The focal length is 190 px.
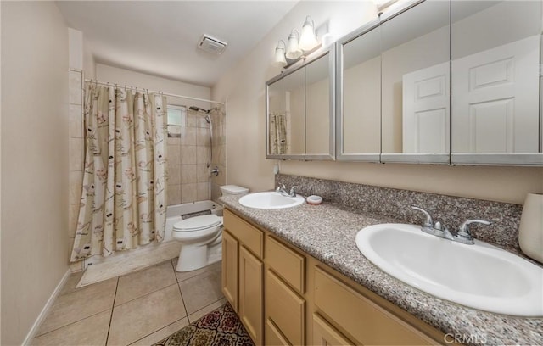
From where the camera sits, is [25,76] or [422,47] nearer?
[422,47]

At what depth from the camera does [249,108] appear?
82.1 inches

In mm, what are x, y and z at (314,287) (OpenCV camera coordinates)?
(153, 406, 667)

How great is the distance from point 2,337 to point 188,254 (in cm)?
106

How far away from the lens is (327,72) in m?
1.18

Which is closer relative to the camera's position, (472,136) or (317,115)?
(472,136)

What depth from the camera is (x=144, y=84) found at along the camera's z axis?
2.62 m

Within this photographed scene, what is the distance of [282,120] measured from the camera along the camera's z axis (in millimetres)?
1582

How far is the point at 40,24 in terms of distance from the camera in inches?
49.9

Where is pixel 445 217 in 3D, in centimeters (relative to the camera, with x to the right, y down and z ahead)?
(70, 18, 75)

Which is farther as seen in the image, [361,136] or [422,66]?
[361,136]

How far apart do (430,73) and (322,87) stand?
566mm

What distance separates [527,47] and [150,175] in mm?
2720

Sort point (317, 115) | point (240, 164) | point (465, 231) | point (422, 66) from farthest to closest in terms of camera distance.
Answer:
point (240, 164), point (317, 115), point (422, 66), point (465, 231)

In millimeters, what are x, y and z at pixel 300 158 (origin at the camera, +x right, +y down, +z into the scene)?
(215, -109, 1378)

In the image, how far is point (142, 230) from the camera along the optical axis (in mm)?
2068

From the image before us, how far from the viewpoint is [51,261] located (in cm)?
140

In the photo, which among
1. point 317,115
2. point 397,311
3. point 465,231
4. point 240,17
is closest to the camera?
point 397,311

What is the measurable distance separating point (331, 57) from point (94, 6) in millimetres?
1900

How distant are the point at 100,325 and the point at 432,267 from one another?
1908 mm

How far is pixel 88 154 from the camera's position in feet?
5.94

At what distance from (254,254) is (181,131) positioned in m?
2.59

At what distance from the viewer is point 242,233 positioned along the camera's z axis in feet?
3.64
